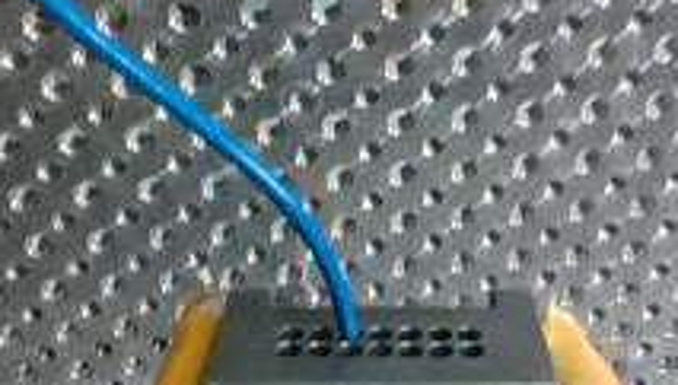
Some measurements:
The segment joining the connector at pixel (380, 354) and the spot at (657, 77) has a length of 20.7 centimetres.
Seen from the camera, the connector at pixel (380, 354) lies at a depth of 11.4 centimetres.
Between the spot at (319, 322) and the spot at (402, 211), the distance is 20.1 centimetres.
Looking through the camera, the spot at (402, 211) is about 31.9 centimetres away.
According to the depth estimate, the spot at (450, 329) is 11.7 centimetres from the camera.
